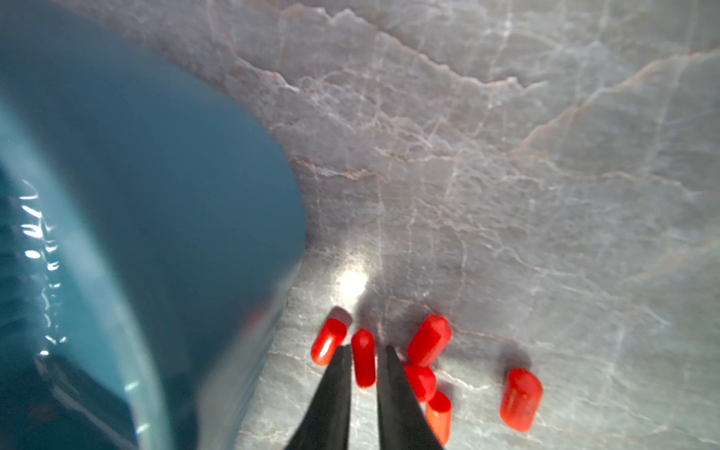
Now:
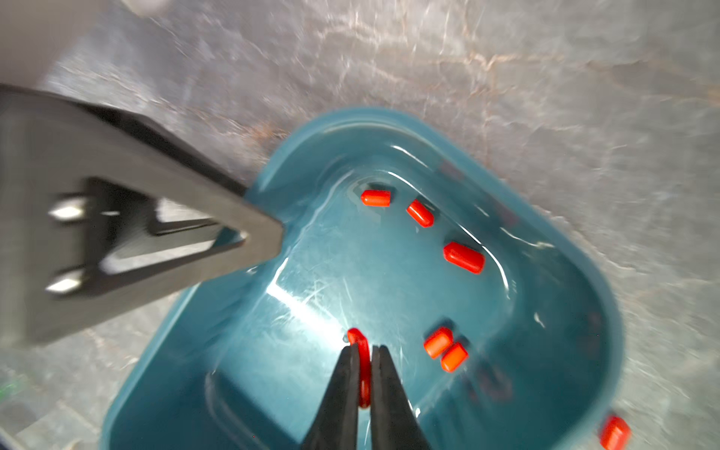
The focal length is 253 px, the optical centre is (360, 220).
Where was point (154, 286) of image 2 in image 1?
moved
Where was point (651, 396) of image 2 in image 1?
[590, 326]
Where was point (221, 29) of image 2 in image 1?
out of view
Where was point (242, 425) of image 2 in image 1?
[102, 407]
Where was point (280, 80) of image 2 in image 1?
out of view
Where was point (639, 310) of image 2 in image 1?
[544, 166]
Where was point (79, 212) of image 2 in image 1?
out of view
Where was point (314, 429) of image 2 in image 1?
on the gripper
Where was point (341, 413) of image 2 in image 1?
on the gripper
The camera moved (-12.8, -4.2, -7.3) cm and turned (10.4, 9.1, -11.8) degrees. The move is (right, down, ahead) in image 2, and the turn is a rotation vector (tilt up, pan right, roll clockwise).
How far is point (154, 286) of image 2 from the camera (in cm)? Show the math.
Same point in image 1: it moved, so can't triangulate
Depth by eye ~ 8.9 cm
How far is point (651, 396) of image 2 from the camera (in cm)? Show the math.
Same point in image 1: (590, 326)
Lens distortion: small, but non-square pixels can throw off triangulation
Depth by eye ~ 15.4 cm
